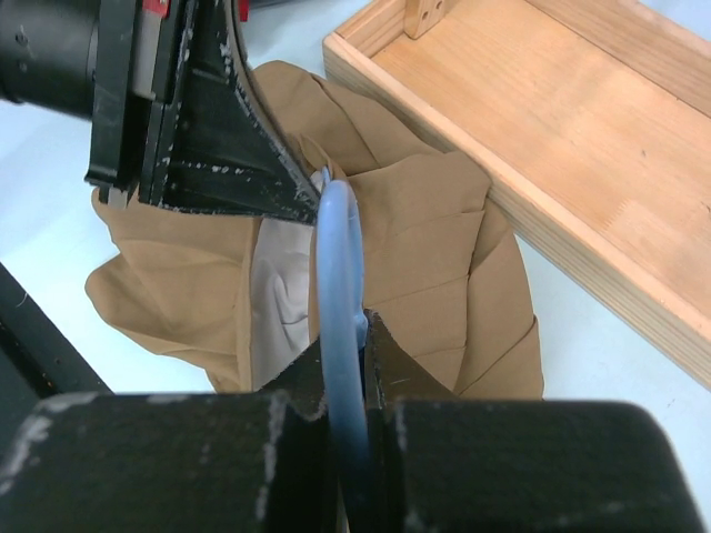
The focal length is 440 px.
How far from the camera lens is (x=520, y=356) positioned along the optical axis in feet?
0.98

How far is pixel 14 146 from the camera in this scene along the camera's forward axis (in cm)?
42.9

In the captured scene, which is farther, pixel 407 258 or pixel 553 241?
pixel 553 241

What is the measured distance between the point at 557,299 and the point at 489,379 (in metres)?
0.11

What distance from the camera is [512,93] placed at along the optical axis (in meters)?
0.42

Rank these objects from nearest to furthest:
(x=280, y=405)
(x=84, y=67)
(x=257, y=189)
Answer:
(x=280, y=405)
(x=84, y=67)
(x=257, y=189)

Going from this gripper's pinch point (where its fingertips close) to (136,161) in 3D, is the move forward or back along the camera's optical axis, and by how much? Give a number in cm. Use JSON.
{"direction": "forward", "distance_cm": 3.1}

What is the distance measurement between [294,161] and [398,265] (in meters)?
0.12

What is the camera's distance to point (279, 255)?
340 mm

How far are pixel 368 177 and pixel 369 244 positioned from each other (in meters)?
0.05

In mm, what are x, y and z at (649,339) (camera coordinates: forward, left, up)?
(342, -230, -56)

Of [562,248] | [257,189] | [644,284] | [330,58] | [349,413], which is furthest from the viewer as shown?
[330,58]

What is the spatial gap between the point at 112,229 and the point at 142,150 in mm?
211

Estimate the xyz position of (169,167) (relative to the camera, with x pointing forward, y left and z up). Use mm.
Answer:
(188, 83, 45)

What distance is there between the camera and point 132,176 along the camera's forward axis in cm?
18.1

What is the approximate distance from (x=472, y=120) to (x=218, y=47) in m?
0.31

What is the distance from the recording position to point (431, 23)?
448mm

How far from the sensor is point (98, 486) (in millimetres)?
30

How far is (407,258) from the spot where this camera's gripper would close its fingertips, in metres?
0.17

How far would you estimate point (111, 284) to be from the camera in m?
0.36

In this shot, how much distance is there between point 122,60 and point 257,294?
0.659 ft

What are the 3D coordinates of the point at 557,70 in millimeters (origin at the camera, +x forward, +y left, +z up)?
(431, -197, 199)

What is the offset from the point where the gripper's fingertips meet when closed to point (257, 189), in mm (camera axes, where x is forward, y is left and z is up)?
(65, 50, 56)

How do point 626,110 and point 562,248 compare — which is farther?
point 626,110

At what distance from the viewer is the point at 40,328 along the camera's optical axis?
1.217 feet

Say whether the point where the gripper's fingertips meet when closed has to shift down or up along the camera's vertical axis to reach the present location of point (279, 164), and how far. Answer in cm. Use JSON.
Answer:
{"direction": "up", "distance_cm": 6.7}

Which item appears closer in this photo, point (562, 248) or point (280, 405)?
point (280, 405)
